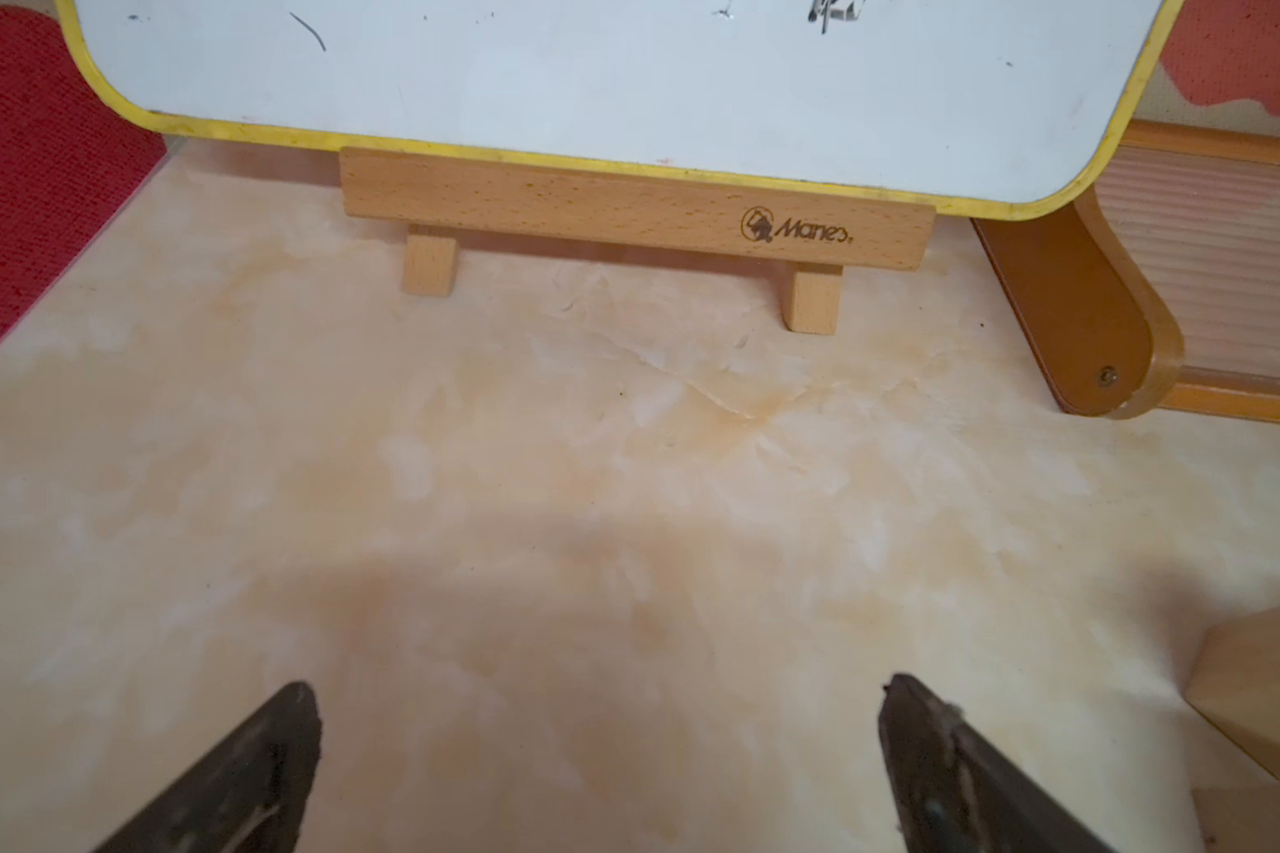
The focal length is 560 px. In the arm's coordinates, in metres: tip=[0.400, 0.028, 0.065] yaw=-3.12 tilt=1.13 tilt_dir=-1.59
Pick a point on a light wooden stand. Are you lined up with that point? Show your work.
Light wooden stand: at (448, 196)
Spot straight below the gripper: (574, 752)
Offset right in the image ≈ -0.044 m
Offset up in the image ≈ 0.137 m
Image right, in the arm's axes = (cos(yaw), sin(yaw)) = (cos(-3.12), sin(-3.12)) = (-1.000, -0.022)
Image up, in the arm's axes = (-sin(yaw), cos(yaw)) = (0.022, -1.000)
Move = offset right × image right + offset up × image up = -0.044 × (-1.000, -0.022) + 0.137 × (0.022, -1.000) = (0.047, -0.136) m
New position = tip + move = (0.400, 0.028) + (0.047, -0.136) = (0.447, -0.108) m
Length of the move = √(0.047² + (-0.136)²) = 0.144 m
Lined up (within 0.02 m)? 0.144 ≥ 0.02, so no
